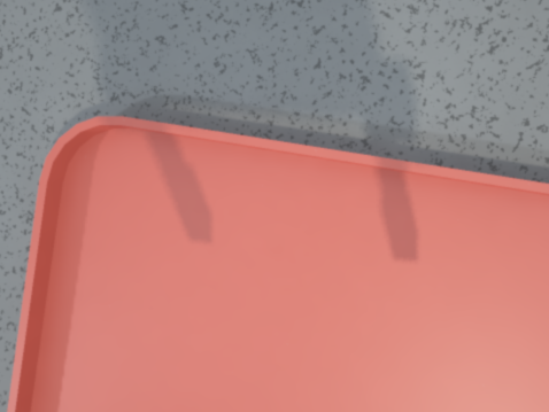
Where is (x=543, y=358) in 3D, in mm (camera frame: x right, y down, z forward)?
(117, 66, 206)

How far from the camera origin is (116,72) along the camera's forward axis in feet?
0.829

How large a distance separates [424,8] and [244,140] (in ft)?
0.326

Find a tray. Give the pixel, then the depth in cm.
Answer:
[333,332], 22.7 cm

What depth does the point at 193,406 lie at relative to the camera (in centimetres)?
24.2

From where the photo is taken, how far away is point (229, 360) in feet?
0.780

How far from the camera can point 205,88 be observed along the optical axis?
24.3 centimetres

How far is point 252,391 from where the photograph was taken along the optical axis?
235 millimetres

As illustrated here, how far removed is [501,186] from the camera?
0.201 metres

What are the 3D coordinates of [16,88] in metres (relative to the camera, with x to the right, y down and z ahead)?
(-0.128, -0.058, 0.265)

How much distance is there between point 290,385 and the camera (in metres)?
0.231

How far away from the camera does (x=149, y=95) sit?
249 mm
